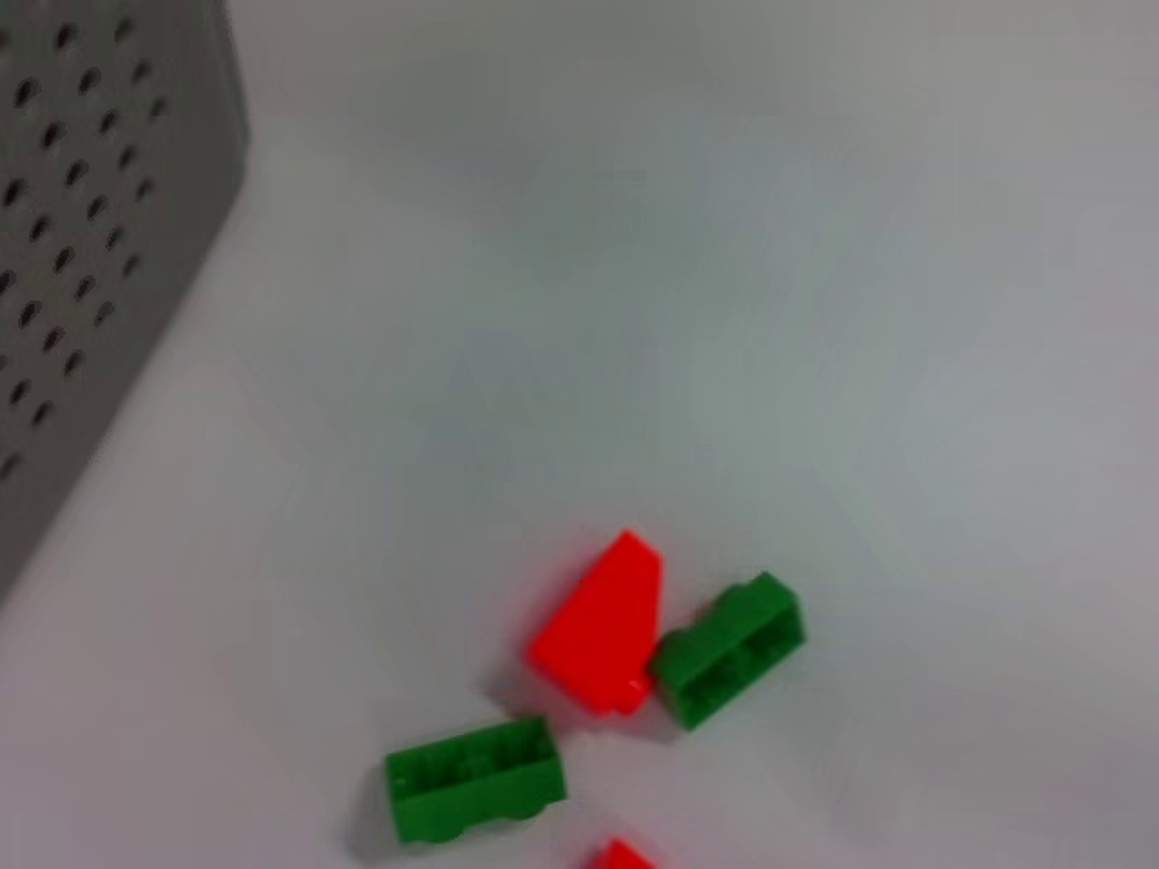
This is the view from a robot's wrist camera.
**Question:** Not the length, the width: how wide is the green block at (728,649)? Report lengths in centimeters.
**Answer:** 1.7 centimeters

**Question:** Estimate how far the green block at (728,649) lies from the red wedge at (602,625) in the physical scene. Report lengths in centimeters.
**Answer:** 2.4 centimeters

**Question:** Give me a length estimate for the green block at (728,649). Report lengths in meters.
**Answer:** 0.032 meters

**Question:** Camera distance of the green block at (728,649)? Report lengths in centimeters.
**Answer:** 20.9 centimeters

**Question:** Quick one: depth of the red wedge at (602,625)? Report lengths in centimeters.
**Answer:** 20.9 centimeters

